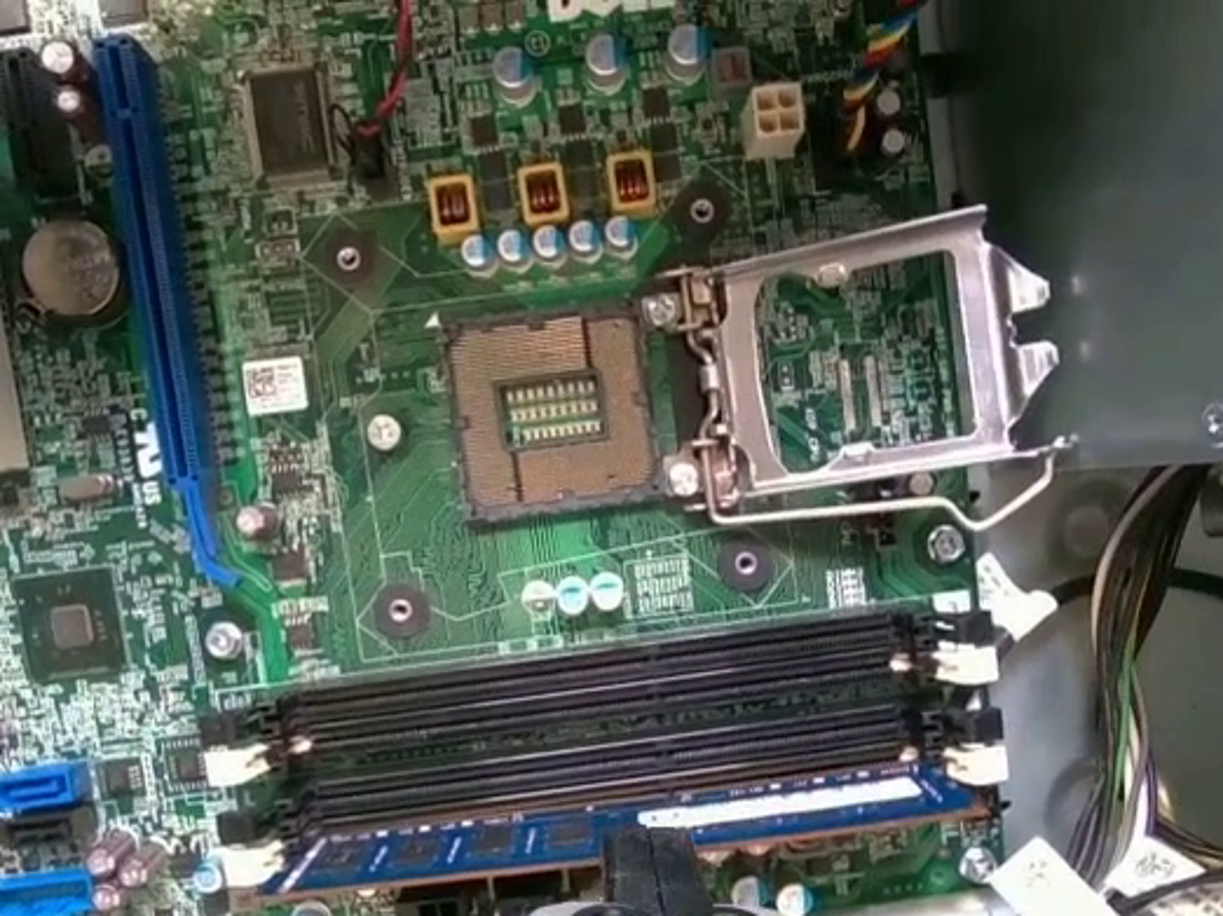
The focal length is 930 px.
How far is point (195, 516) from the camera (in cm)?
18.5
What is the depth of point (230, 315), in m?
0.196
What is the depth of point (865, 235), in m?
0.176
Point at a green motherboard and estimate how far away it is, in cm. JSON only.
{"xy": [418, 511], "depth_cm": 19.9}
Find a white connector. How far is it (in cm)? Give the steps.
Position in the image: (776, 104)
Edges: (773, 83), (773, 158)
Span in pixels = 158 - 83 = 75 px
Physical span ≈ 1.4 cm
Depth = focal length · physical span / span in pixels = 930 · 1.4 / 75 = 17.4 cm
